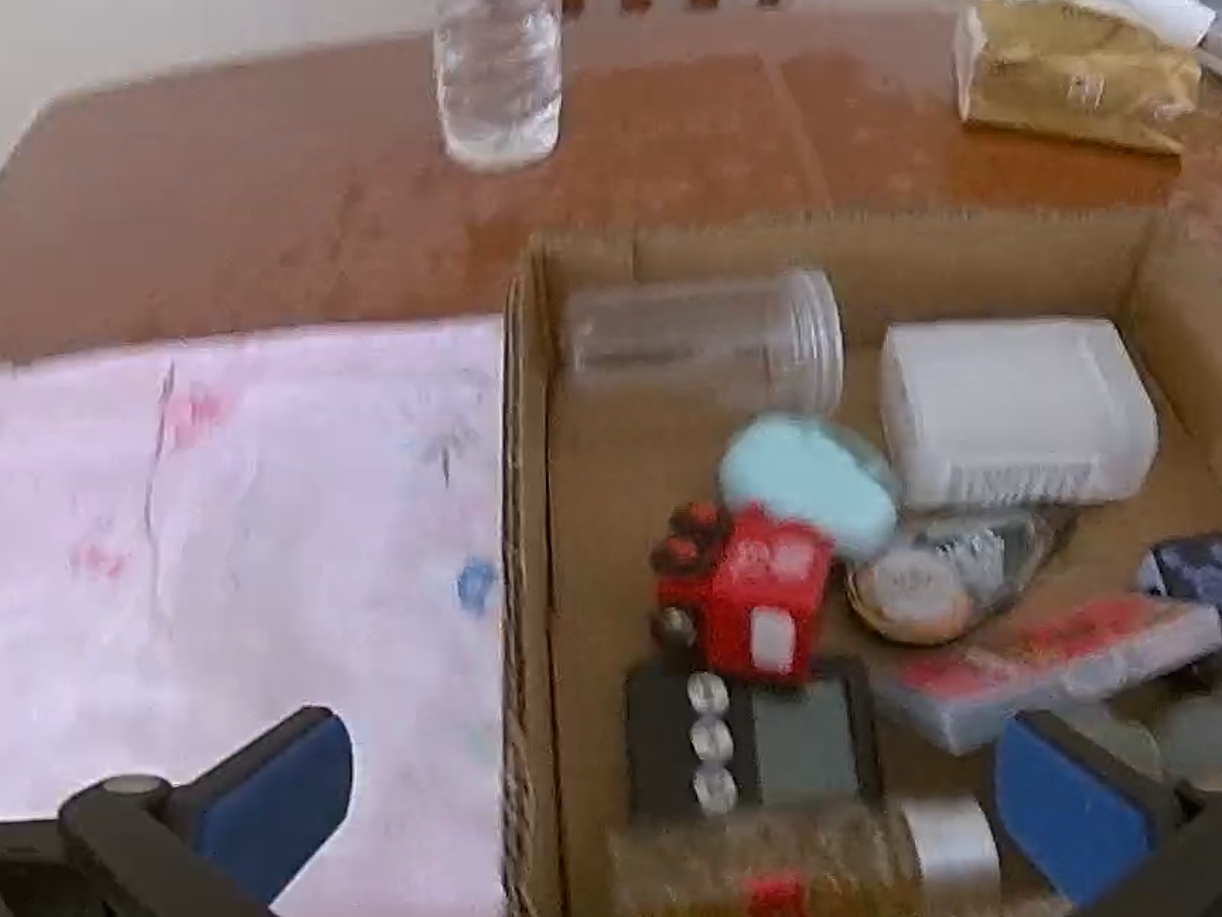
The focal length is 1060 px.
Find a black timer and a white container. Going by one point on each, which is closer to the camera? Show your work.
Black timer: at (714, 743), depth ≈ 27.9 cm
White container: at (997, 411), depth ≈ 32.6 cm
Compare the depths: 27.9 < 32.6
Answer: black timer
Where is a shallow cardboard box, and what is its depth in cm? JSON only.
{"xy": [597, 469], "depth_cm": 36.2}
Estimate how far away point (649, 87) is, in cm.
57.2
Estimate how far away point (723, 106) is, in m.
0.557
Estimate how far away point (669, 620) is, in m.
0.289
